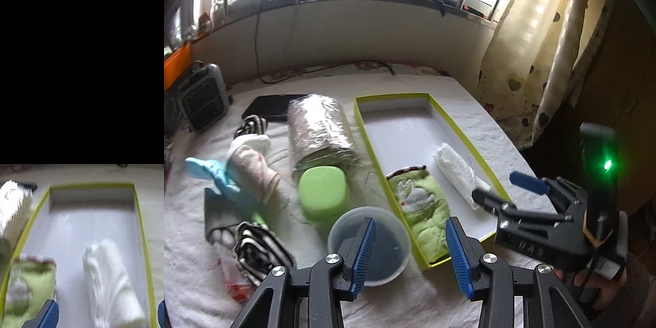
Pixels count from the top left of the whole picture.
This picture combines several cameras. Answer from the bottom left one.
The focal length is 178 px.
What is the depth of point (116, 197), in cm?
29.2
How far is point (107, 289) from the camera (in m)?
0.167
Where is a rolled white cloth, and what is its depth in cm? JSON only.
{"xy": [112, 286], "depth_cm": 16.6}
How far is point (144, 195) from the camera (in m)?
0.313
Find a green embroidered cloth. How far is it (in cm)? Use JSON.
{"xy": [27, 286], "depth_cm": 15.7}
